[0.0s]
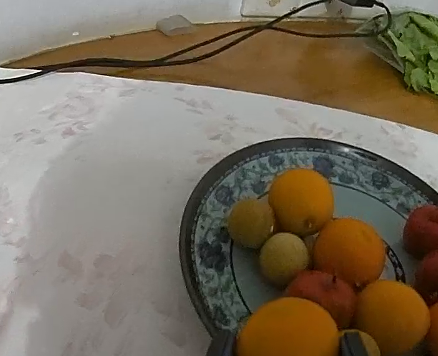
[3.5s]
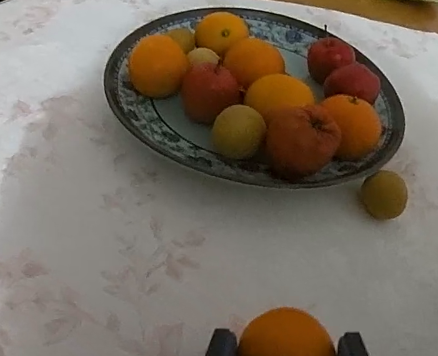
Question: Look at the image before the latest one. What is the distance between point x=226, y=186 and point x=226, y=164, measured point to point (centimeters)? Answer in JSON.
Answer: {"answer_cm": 1.3}

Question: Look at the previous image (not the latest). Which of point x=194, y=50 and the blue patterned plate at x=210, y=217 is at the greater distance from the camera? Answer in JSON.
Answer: {"answer": "point x=194, y=50"}

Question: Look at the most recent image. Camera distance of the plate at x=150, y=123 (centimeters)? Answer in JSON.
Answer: {"answer_cm": 19.3}

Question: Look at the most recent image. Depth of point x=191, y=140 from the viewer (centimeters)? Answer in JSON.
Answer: {"answer_cm": 19.2}

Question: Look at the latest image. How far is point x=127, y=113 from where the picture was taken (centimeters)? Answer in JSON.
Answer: {"answer_cm": 18.7}

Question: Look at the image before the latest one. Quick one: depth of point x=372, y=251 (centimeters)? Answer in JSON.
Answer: {"answer_cm": 16.0}

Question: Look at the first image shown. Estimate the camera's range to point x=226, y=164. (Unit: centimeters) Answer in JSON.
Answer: {"answer_cm": 21.1}

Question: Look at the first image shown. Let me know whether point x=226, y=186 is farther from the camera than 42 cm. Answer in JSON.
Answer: {"answer": false}

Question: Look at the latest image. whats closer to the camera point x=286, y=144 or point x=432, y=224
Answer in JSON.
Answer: {"answer": "point x=286, y=144"}

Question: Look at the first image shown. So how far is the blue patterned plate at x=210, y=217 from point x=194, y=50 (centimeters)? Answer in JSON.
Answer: {"answer_cm": 23.9}

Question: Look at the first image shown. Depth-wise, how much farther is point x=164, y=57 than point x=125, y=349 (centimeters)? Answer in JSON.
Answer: {"answer_cm": 20.8}

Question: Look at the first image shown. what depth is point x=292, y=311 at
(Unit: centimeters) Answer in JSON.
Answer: {"answer_cm": 10.7}

